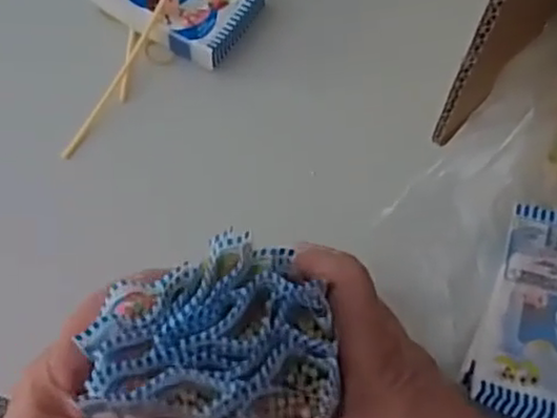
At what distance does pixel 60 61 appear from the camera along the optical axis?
46.1 centimetres

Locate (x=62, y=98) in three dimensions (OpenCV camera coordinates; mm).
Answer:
(-145, -74, 459)

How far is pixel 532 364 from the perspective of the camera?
1.215ft

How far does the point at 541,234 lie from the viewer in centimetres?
39.0

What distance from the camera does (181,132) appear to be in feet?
1.50

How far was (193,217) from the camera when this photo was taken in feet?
1.51

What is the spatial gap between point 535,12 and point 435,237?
0.431 feet

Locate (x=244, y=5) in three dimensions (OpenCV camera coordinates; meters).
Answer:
(-0.023, -0.132, 0.451)

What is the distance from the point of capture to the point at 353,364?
12.37 inches

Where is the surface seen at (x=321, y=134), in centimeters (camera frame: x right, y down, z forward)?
(2.8, -5.1, 48.5)

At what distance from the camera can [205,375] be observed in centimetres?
29.3

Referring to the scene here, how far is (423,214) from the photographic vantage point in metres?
0.41

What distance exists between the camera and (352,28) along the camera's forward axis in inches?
19.02

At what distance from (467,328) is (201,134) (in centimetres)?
20.0
